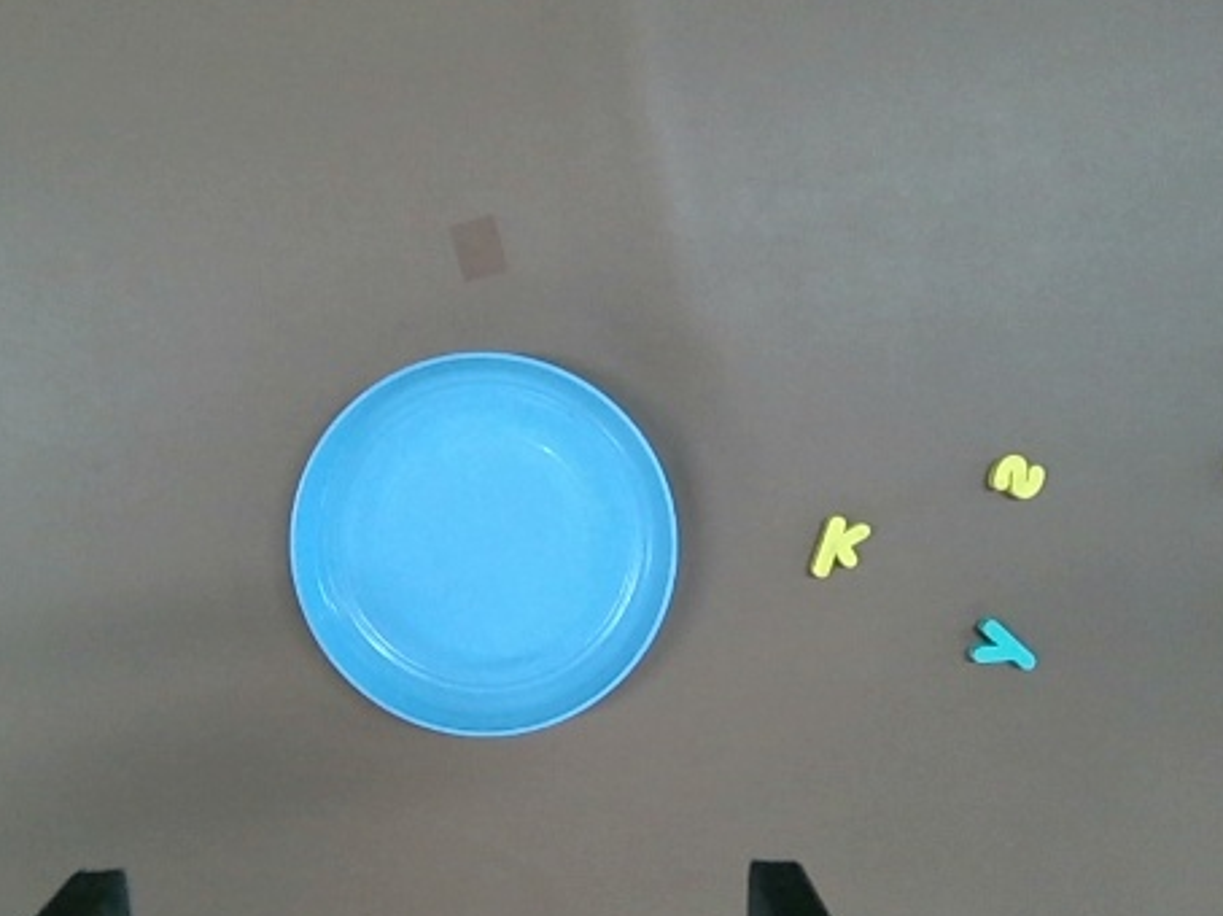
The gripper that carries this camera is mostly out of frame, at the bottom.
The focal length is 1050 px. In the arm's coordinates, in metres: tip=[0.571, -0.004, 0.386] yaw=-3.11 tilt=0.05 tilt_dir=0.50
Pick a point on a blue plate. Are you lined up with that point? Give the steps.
Blue plate: at (486, 540)
Where the gripper would land: (526, 526)
Gap right in the image: about -0.021 m
Gap up in the image: about -0.006 m
Image right, in the arm's axes = (cos(yaw), sin(yaw)) = (cos(-3.11), sin(-3.11)) = (-1.000, -0.032)
Image up, in the arm's axes = (-sin(yaw), cos(yaw)) = (0.032, -1.000)
Move = gap right * image right + gap up * image up = -0.021 * (-1.000, -0.032) + (-0.006) * (0.032, -1.000) = (0.021, 0.007) m
Target = tip + move = (0.571, -0.004) + (0.021, 0.007) = (0.592, 0.003) m
Length of the move = sqrt(0.021^2 + 0.007^2) = 0.022 m
Lined up (within 0.02 m)? 0.022 >= 0.02, so no
